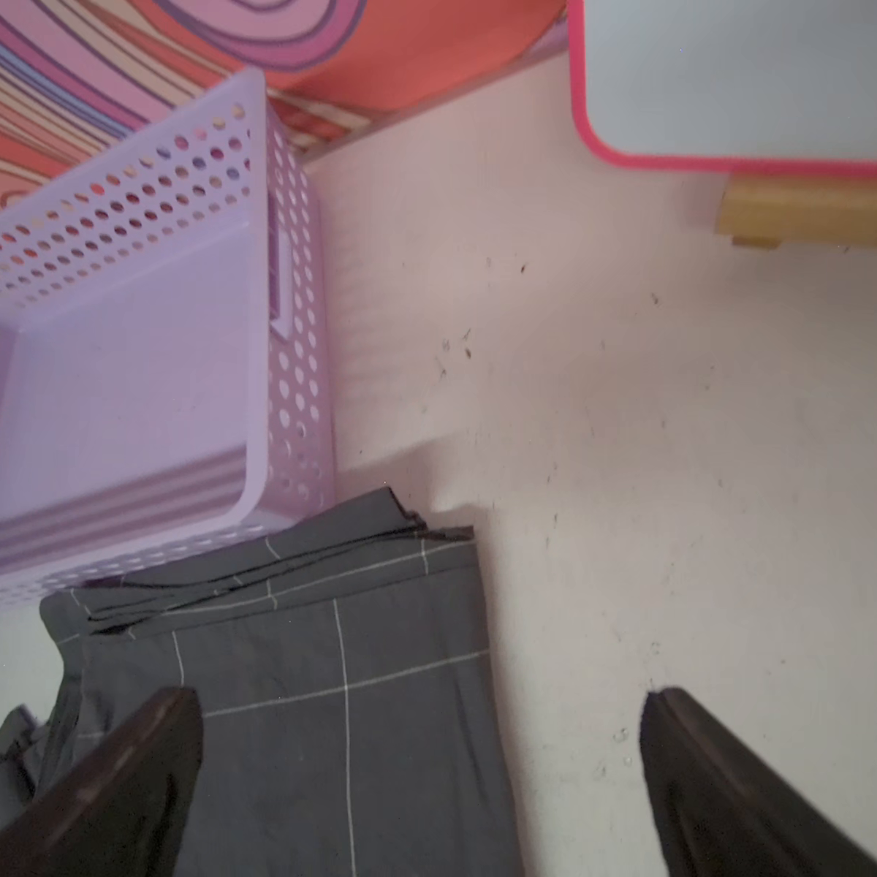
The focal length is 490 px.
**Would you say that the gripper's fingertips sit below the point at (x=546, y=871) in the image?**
no

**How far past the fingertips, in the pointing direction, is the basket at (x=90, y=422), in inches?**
10.4 inches

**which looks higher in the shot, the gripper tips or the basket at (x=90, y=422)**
the basket at (x=90, y=422)

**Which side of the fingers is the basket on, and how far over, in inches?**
10.1 inches left

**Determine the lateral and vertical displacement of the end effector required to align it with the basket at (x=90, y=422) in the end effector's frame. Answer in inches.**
10.1 inches left, 2.5 inches down

